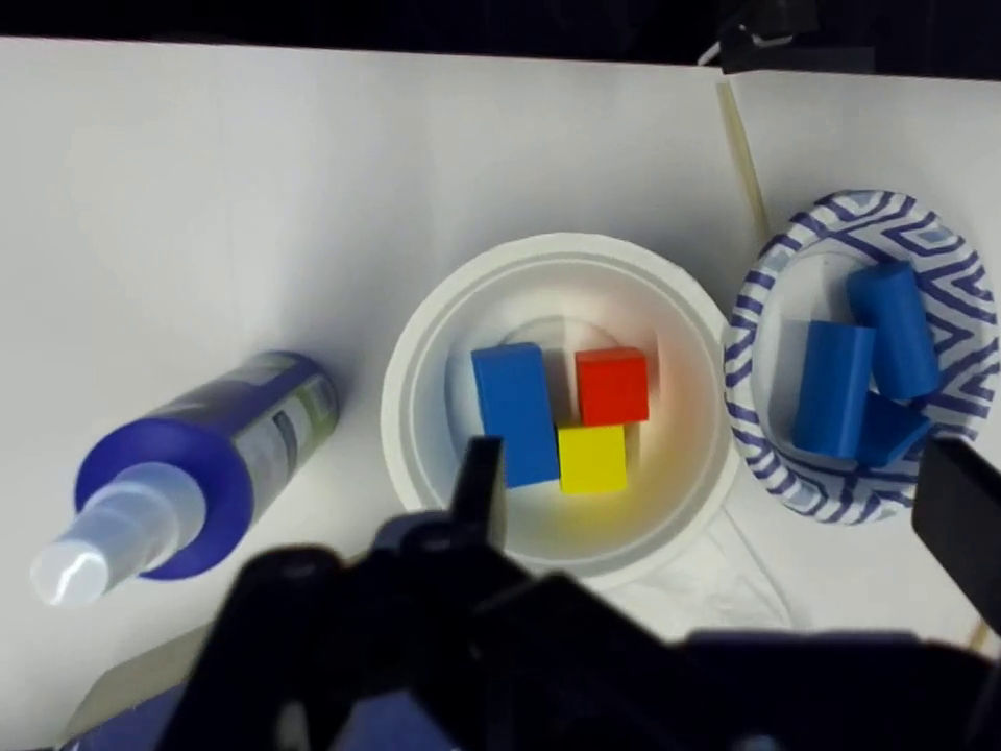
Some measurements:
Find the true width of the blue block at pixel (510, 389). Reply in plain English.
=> 1.2 inches wide.
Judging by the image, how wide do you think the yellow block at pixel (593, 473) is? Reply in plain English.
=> Somewhere near 1.2 inches.
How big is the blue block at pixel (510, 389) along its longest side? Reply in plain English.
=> It's 2.6 inches long.
